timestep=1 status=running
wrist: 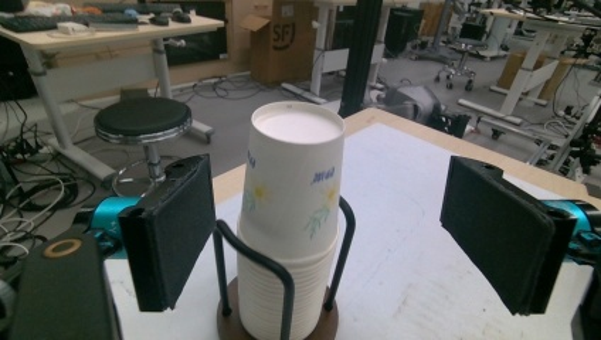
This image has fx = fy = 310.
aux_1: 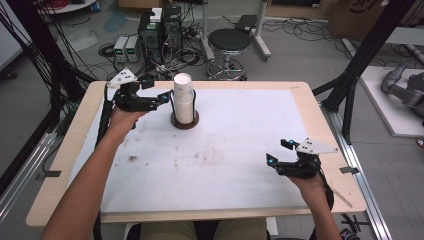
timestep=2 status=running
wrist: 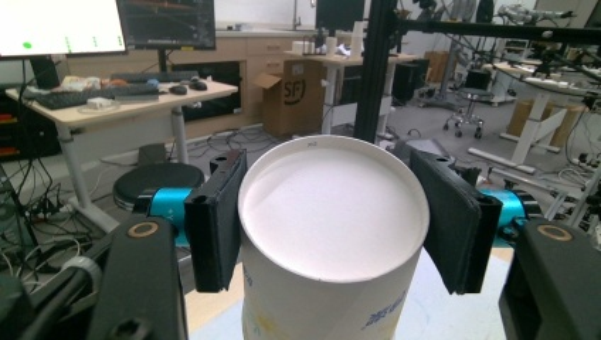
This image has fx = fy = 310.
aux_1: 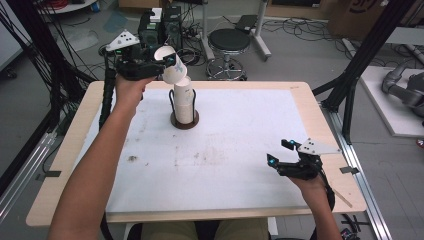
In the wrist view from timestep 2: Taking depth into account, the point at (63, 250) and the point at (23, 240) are 142 mm apart.
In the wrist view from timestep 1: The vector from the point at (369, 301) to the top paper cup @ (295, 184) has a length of 196 mm.
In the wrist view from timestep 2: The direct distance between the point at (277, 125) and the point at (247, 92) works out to 434 mm.
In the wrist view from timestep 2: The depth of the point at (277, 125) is 2619 mm.
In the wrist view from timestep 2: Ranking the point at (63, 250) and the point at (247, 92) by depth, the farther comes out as the point at (247, 92).
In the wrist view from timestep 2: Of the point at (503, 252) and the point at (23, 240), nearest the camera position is the point at (503, 252).
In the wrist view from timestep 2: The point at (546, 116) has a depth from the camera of 2387 mm.
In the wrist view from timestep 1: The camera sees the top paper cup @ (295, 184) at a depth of 163 mm.
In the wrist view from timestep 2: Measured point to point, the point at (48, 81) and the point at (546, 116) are 3186 mm apart.
